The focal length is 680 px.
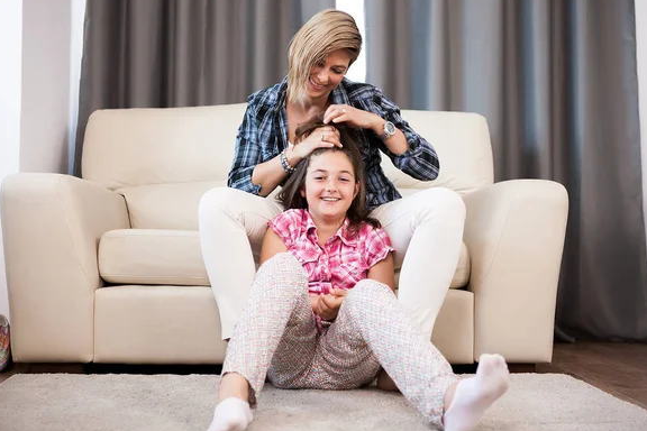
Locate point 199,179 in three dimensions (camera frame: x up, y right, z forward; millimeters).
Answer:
(128, -436, 2385)

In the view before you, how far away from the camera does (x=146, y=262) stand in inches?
71.2

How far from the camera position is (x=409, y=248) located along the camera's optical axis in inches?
57.9

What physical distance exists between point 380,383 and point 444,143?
46.5 inches

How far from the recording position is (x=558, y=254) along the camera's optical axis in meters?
1.80

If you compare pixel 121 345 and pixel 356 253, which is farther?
pixel 121 345

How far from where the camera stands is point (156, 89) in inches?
107

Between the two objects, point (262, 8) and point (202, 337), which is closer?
point (202, 337)

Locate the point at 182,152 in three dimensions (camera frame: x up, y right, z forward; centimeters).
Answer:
(22, -50, 240)

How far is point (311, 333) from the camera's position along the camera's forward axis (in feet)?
4.45

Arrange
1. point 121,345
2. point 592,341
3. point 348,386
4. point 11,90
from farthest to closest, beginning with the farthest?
point 592,341 > point 11,90 > point 121,345 > point 348,386

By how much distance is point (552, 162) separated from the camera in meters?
2.74

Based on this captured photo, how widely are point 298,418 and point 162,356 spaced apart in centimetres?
72

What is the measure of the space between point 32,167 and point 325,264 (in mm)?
1225

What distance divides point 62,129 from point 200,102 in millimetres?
533

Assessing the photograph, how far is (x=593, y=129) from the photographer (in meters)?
2.75

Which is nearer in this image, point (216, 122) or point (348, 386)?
point (348, 386)

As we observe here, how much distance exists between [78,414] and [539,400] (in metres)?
0.90

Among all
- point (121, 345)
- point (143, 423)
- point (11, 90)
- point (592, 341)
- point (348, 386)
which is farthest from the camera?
point (592, 341)

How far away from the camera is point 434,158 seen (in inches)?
69.2

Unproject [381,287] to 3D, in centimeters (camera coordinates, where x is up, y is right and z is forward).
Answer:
(-13, 10, 121)

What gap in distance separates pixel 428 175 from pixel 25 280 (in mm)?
1077

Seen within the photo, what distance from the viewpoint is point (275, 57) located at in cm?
277
